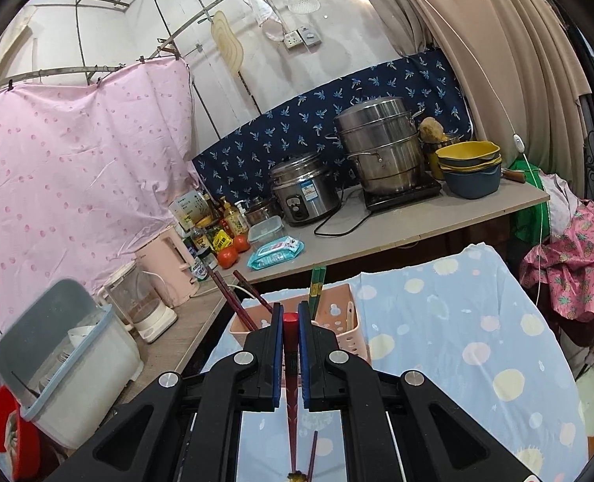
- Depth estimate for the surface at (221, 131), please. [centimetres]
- 124.7 cm
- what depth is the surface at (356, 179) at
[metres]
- 1.188 m
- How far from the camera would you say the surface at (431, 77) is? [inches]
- 30.0 in
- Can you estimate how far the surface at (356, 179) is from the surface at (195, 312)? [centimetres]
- 96.2 cm
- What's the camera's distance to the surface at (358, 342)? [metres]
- 0.317 m
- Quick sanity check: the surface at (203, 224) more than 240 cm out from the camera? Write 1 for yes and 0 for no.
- 0
